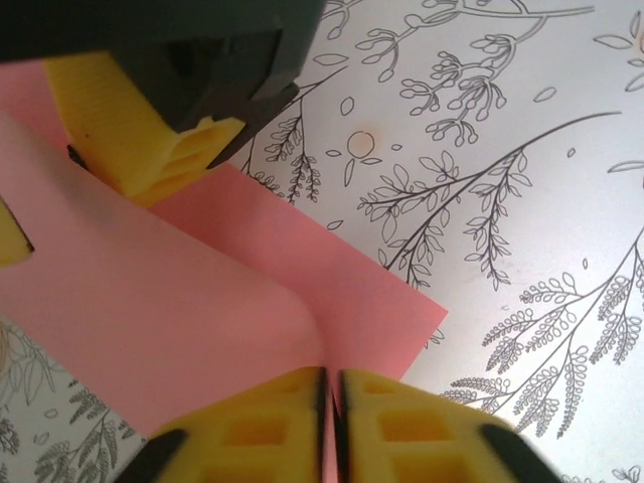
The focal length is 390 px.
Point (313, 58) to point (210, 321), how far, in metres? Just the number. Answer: 0.097
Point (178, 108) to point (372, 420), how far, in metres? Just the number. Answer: 0.059
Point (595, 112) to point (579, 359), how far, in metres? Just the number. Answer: 0.076
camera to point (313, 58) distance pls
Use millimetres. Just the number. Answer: 133
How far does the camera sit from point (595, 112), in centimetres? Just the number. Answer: 11.9
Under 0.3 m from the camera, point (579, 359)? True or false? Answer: true
